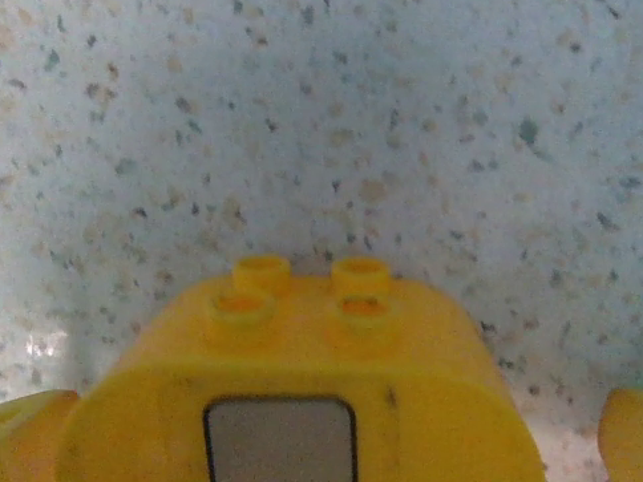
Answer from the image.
[request] Which of these is closer to the viewer: pixel (35, 400) or pixel (108, 396)?
[reply] pixel (108, 396)
[request] Pixel (77, 199): less than 40 millimetres from camera? Write 1 for yes and 0 for no.
[reply] 0
[request] Quick one: depth of pixel (283, 101)? [mm]
[reply] 84 millimetres
